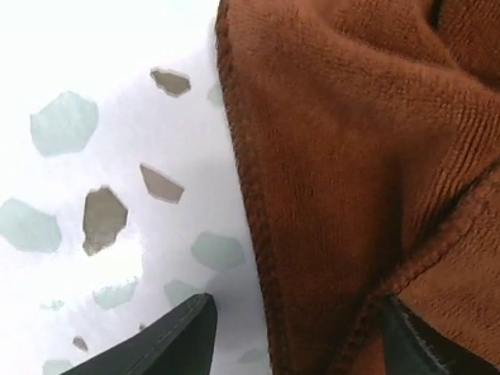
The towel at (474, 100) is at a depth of four inches.
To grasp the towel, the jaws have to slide right.
